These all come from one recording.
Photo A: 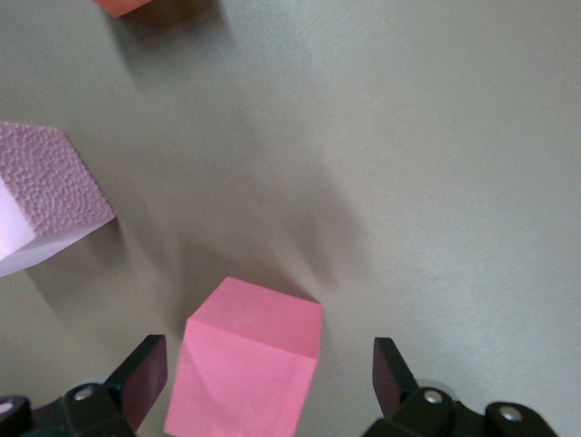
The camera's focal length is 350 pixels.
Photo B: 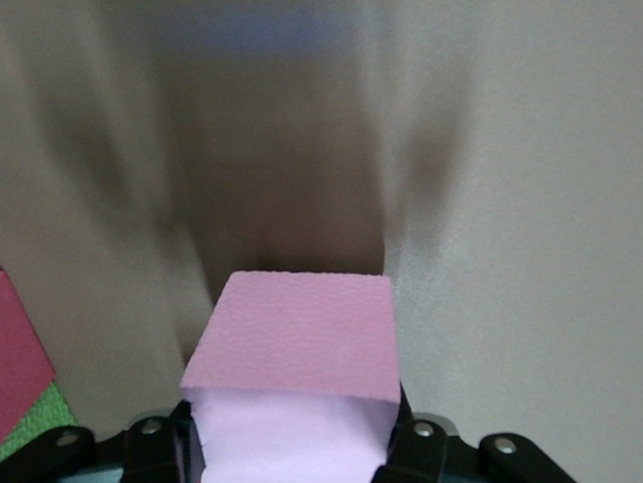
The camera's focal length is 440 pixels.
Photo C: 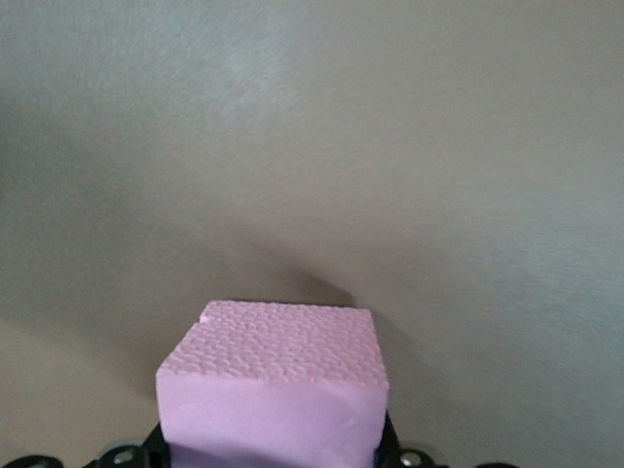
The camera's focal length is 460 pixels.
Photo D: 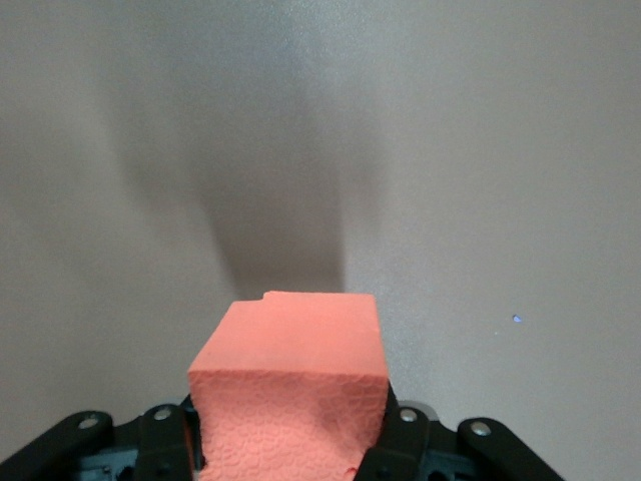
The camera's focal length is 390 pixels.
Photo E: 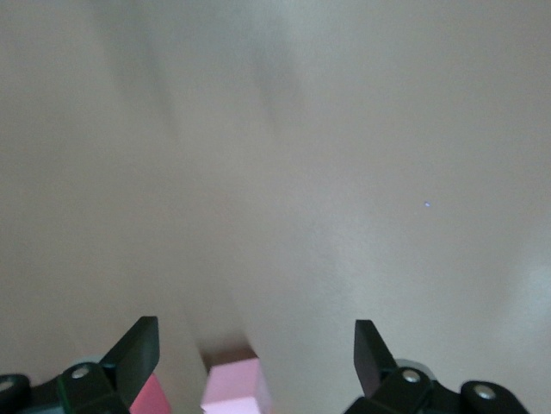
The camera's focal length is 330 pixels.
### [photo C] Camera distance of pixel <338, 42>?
16.5 cm

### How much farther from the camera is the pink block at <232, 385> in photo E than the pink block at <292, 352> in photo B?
24.9 cm

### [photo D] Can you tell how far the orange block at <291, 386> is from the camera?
11.4 cm

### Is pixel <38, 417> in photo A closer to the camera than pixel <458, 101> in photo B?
Yep

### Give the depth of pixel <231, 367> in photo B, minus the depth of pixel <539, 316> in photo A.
-7.6 cm

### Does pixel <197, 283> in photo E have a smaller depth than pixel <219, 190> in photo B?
Nope

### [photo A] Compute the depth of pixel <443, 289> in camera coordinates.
19.8 cm

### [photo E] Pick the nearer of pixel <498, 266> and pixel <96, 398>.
Pixel <96, 398>

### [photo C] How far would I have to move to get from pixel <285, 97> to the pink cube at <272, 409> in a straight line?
10.9 cm

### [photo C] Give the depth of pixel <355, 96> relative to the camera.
16.8 cm

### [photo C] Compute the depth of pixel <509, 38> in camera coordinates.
16.2 cm

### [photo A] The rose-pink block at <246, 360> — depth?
14.4 cm

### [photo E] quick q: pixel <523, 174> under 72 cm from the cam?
Yep

